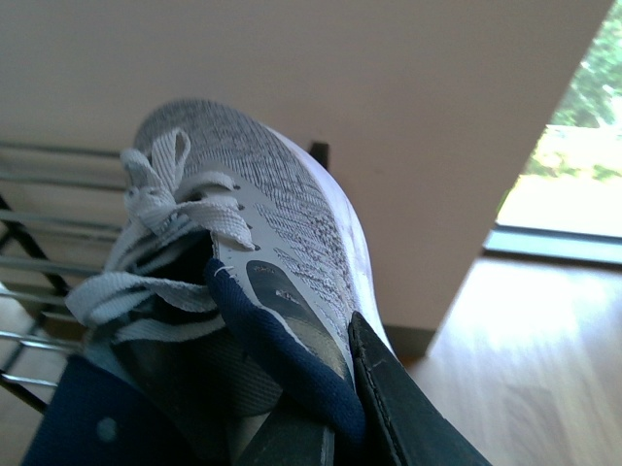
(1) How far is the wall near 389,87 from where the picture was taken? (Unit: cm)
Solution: 42.7 centimeters
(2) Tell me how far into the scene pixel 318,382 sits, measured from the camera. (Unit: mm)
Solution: 66 millimeters
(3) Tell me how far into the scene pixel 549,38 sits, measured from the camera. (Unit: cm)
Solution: 37.8 centimeters
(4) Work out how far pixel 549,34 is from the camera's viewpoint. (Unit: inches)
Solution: 14.8 inches
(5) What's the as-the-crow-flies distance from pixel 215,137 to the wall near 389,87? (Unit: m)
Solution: 0.329 meters
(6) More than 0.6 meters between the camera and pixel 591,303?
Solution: yes
